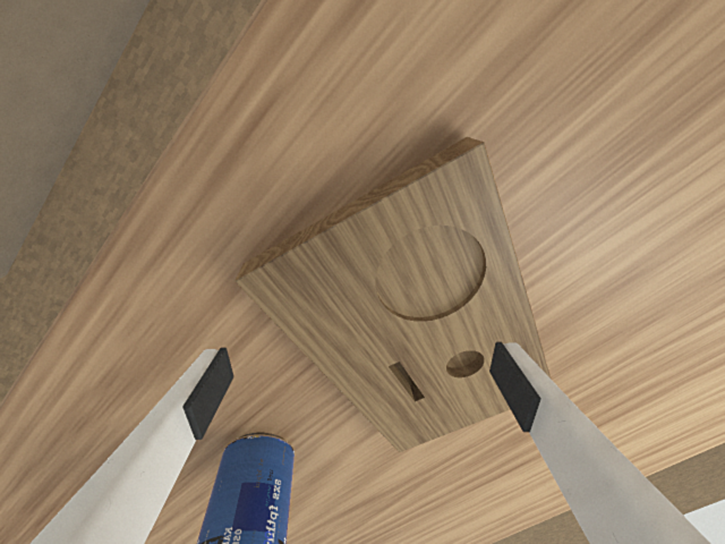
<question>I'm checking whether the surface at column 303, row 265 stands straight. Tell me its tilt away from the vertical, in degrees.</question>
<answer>About 90 deg.</answer>
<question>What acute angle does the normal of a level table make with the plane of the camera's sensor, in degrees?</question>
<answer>About 58 deg.</answer>
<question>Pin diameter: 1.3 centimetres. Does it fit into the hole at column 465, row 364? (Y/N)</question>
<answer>Y.</answer>
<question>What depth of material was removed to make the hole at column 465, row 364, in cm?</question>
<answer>About 0.8 centimetres.</answer>
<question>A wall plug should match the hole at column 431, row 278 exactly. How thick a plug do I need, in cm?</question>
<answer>About 5.5 centimetres.</answer>
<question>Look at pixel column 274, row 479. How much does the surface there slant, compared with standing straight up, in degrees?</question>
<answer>About 0 deg.</answer>
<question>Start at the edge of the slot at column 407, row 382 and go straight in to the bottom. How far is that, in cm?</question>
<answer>About 1.3 centimetres.</answer>
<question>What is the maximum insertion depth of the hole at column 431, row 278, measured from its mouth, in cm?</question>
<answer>About 0.3 centimetres.</answer>
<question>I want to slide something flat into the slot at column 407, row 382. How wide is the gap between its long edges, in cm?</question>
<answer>About 0.7 centimetres.</answer>
